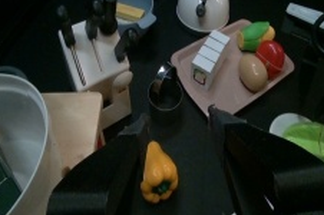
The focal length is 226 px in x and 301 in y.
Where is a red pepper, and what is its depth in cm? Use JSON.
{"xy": [271, 52], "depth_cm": 41.4}
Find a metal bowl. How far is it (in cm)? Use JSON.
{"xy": [13, 152], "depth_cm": 20.6}
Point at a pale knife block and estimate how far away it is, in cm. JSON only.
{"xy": [89, 51], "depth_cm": 27.8}
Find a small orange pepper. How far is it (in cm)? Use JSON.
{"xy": [158, 171], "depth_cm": 27.8}
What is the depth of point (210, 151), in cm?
35.0
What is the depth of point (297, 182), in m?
0.072
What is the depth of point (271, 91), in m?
0.420
